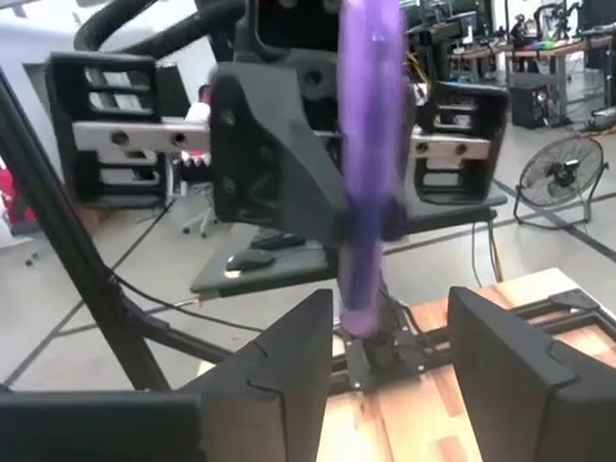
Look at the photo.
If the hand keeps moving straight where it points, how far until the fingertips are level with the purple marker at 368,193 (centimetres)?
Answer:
0.6 centimetres
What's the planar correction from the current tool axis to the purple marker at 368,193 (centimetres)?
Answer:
left 0.7 centimetres, up 2.9 centimetres
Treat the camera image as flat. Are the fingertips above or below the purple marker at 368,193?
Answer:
below
